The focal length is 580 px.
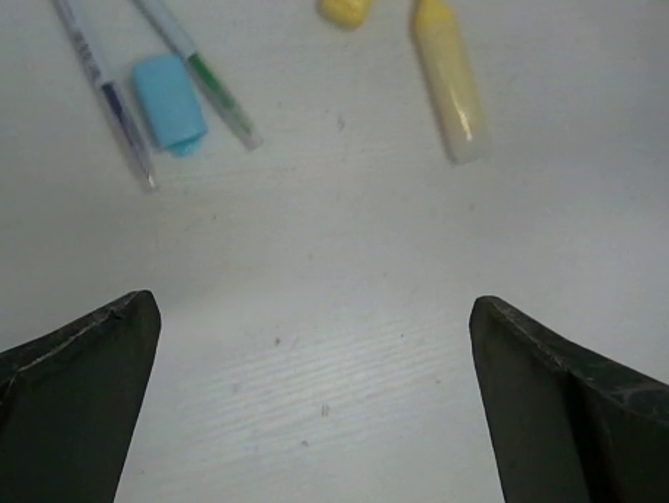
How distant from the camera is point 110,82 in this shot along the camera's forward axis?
0.849 ft

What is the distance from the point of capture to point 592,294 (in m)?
0.353

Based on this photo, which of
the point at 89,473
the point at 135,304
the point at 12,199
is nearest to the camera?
the point at 89,473

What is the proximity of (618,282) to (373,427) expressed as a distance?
0.182 metres

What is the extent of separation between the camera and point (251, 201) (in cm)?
28.7

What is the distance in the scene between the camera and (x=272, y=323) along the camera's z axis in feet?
0.953

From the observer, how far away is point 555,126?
34.4cm

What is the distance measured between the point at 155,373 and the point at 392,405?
4.93 inches

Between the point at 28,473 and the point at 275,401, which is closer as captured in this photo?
the point at 28,473

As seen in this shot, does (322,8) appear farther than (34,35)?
Yes

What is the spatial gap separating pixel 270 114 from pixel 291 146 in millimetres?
19

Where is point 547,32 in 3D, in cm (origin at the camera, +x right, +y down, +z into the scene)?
(12.8, -13.2, 34.2)

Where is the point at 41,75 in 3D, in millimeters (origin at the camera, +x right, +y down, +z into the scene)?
(-133, -80, 256)

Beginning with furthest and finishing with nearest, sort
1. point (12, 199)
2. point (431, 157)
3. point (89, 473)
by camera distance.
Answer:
point (431, 157), point (12, 199), point (89, 473)

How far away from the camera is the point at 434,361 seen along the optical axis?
0.320 meters

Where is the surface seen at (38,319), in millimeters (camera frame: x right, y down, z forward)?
(-133, 31, 257)

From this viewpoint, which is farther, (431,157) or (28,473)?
(431,157)

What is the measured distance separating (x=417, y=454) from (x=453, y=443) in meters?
0.023

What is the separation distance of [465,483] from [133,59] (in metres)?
0.285

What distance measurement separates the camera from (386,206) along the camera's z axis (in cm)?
31.0

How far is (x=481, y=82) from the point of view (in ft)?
1.075

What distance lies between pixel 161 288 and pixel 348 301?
0.095 metres

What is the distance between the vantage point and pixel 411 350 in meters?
0.315
